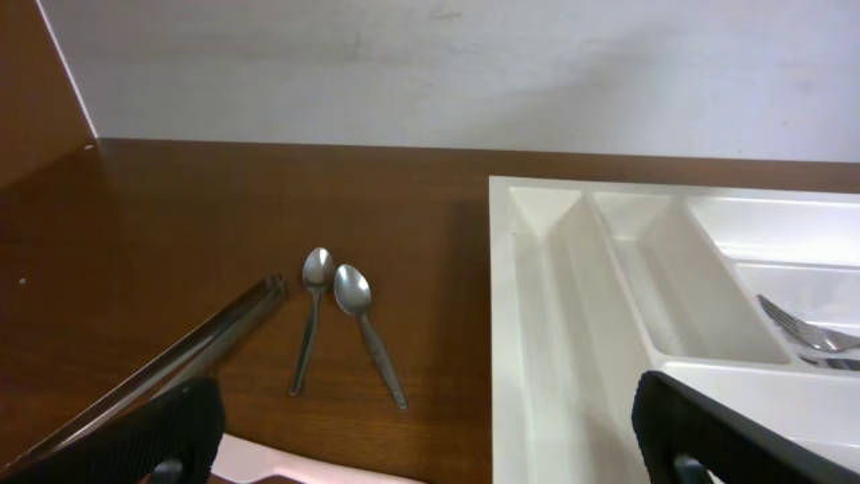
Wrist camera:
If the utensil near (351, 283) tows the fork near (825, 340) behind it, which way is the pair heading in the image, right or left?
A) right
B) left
B
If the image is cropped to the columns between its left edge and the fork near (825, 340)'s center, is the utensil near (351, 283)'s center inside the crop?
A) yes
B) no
A
